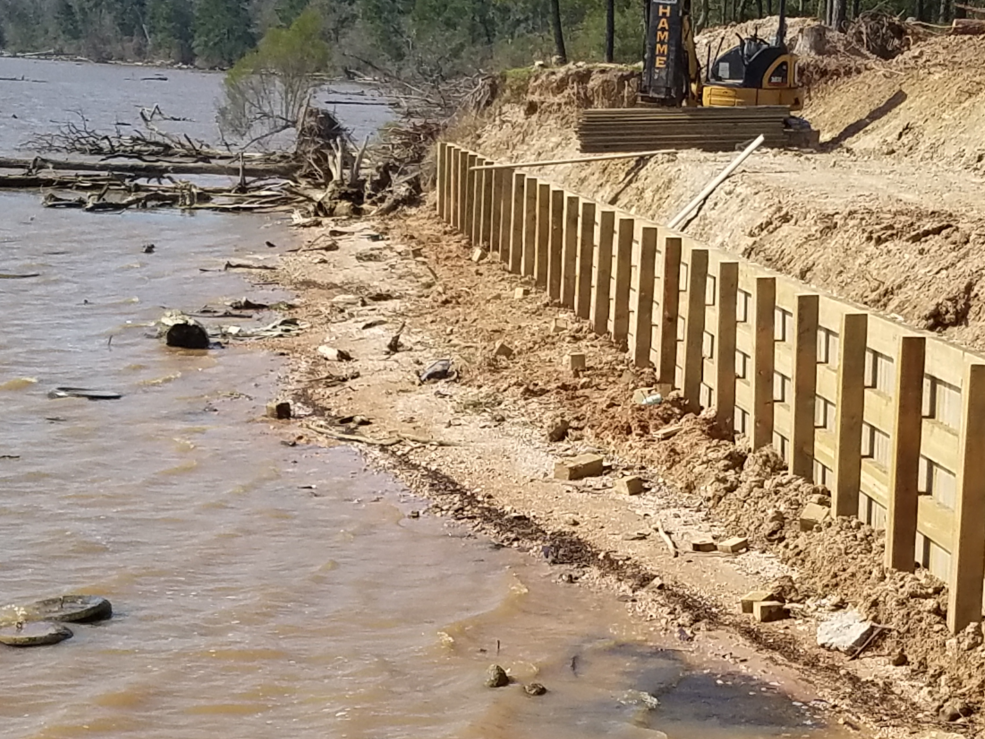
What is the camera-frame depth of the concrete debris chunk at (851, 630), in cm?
918.0
